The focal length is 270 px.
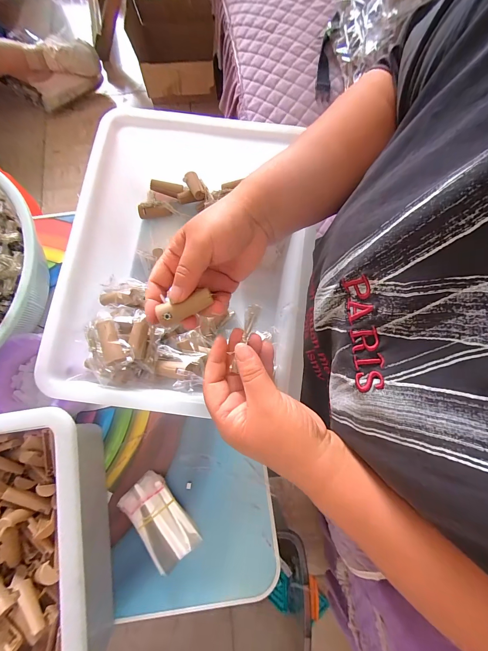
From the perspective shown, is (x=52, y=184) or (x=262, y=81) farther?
(x=52, y=184)

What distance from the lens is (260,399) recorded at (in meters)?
0.213

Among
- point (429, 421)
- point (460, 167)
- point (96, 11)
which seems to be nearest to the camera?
point (460, 167)

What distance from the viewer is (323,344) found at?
25.7 cm

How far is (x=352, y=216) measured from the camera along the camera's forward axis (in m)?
0.215

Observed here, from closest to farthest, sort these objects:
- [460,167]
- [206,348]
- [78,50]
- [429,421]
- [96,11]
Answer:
1. [460,167]
2. [429,421]
3. [206,348]
4. [78,50]
5. [96,11]

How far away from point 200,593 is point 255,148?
59.5 cm

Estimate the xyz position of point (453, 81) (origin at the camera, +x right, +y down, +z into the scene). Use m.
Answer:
(0.122, -0.142, 0.159)

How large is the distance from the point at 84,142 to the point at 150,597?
4.512 feet

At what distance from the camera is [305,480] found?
20.4cm

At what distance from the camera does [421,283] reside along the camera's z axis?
16.9 centimetres

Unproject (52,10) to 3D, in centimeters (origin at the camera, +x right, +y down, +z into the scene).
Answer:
(-88.3, -145.7, 125.8)

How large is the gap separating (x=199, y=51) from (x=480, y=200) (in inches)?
60.17

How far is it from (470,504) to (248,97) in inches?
29.67

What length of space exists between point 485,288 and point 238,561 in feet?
1.371

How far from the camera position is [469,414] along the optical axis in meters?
0.158

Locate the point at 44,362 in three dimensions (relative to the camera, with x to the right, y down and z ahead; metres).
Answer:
(-0.218, 0.041, 0.297)

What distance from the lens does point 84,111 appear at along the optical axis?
1058mm

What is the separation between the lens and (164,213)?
0.435 m

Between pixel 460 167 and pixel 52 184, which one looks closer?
pixel 460 167

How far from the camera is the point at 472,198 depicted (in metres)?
0.140

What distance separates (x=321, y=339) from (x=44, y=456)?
332mm

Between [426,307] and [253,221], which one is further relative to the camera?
[253,221]
